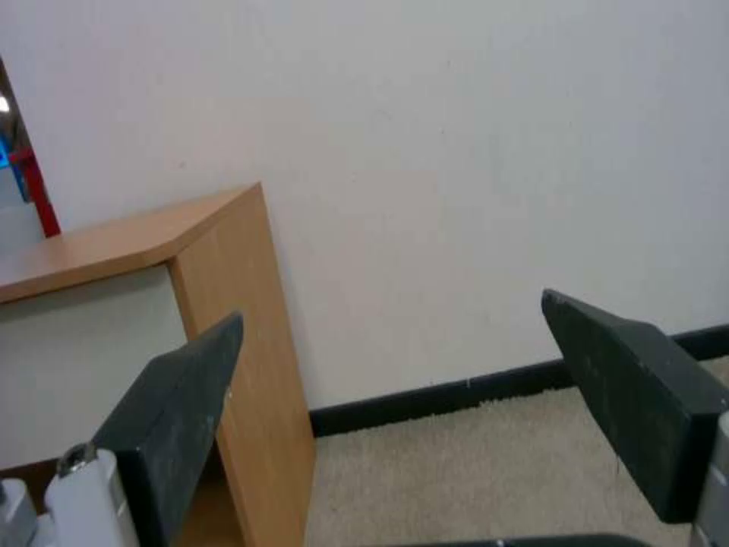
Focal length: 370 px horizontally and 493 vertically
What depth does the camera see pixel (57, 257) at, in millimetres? 453 millimetres
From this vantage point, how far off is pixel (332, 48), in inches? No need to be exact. 25 inches
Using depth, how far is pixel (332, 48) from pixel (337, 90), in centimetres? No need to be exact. 5 centimetres
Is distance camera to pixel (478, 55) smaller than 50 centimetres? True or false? False
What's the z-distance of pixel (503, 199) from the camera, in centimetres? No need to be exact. 70 centimetres
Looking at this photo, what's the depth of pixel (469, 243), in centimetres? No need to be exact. 73 centimetres
